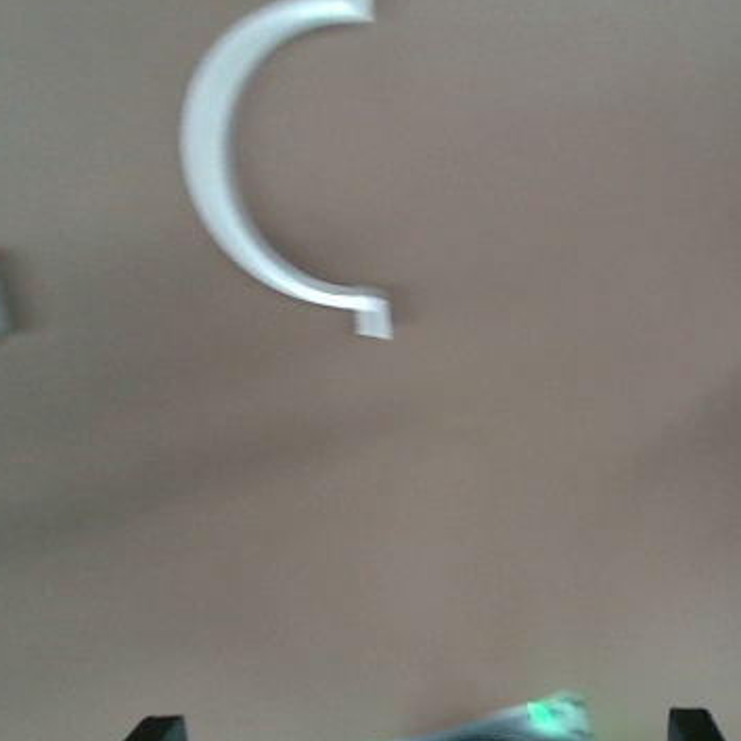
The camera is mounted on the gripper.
Aim at the white curved clip image vertical direction ... up
lateral correction for the white curved clip ... left
the white curved clip ahead of fingertips along the approach axis ... 27 cm
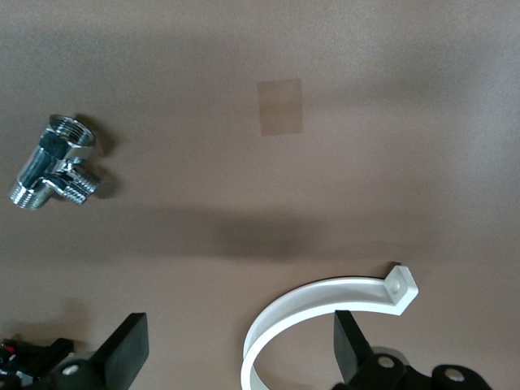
Aim at the chrome pipe fitting image vertical direction ... up
lateral correction for the white curved clip ... right
the white curved clip ahead of fingertips along the approach axis ... 5 cm
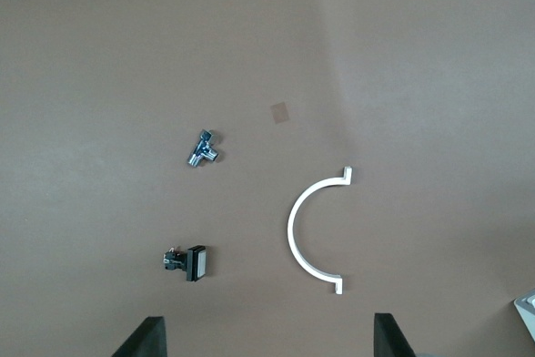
Aim at the white curved clip image vertical direction ... up
lateral correction for the white curved clip ... right
the white curved clip ahead of fingertips along the approach axis ... 38 cm
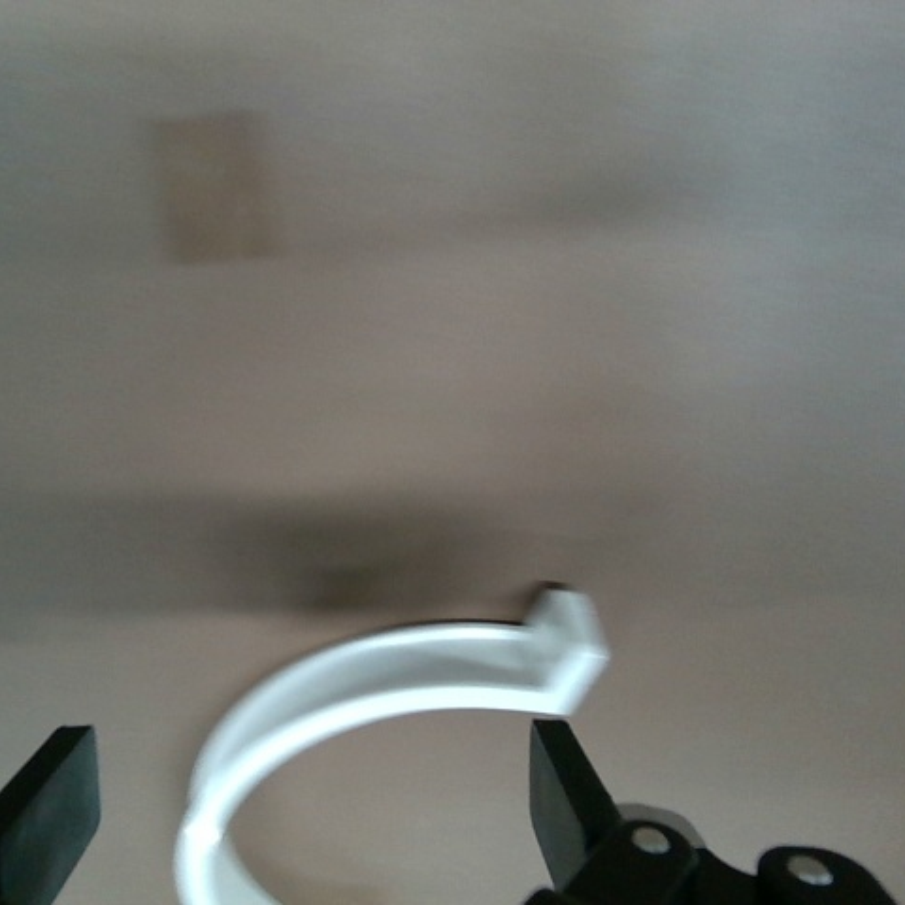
lateral correction for the white curved clip ... right
the white curved clip ahead of fingertips along the approach axis ... 4 cm
